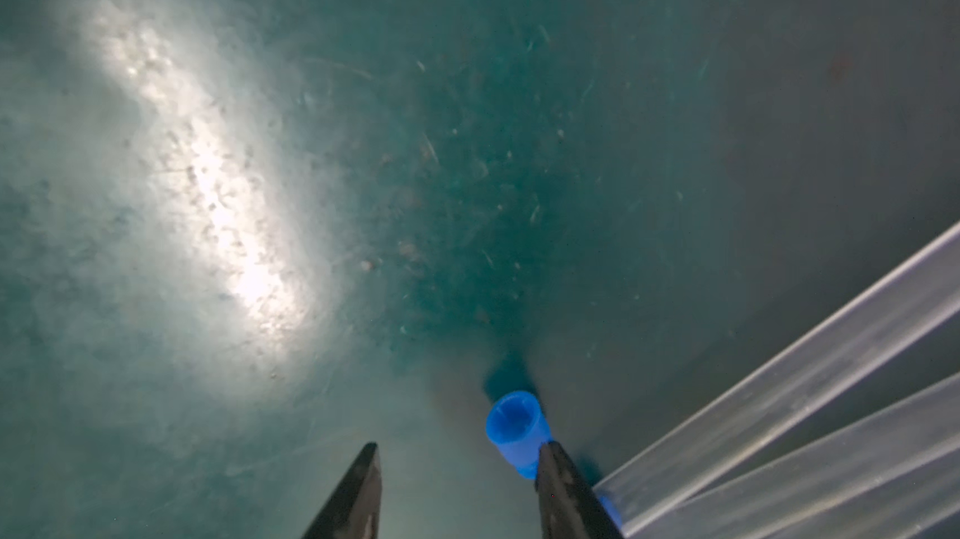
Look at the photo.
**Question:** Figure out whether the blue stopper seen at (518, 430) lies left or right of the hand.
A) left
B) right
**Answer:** B

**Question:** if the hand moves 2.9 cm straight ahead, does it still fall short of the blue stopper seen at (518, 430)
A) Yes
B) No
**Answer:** B

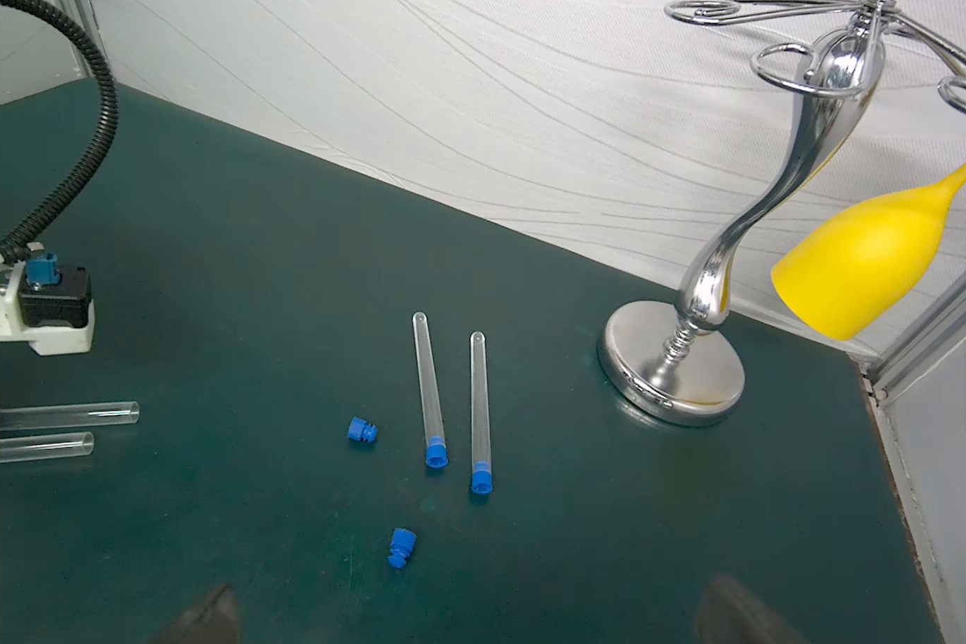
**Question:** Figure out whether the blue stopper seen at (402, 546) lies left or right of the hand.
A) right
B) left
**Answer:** B

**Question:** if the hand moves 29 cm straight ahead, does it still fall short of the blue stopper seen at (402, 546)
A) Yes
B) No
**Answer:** B

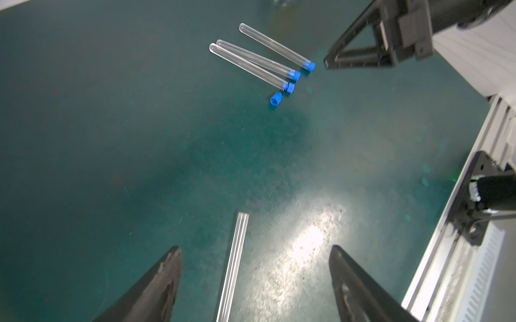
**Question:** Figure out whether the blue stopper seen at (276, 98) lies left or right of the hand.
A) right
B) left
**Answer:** A

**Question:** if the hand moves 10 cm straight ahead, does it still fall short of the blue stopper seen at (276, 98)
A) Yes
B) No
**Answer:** A

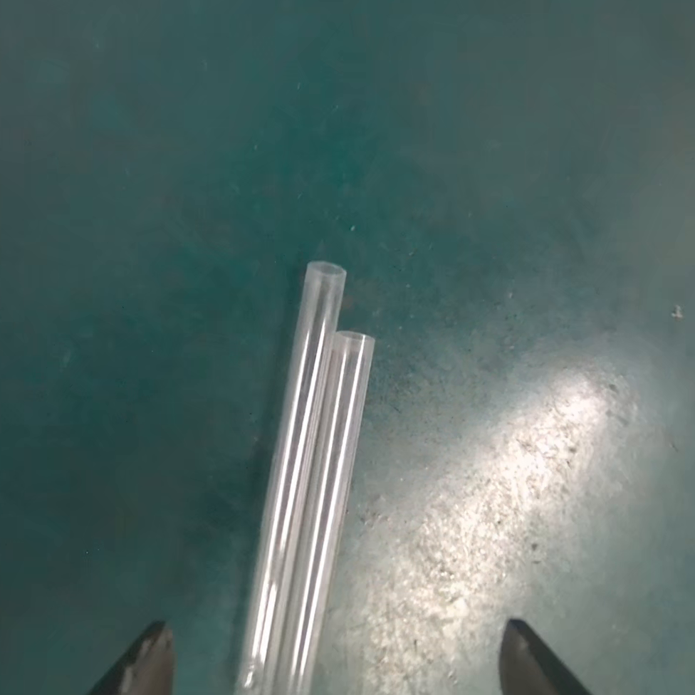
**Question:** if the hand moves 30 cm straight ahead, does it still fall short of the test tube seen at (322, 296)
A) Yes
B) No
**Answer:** B

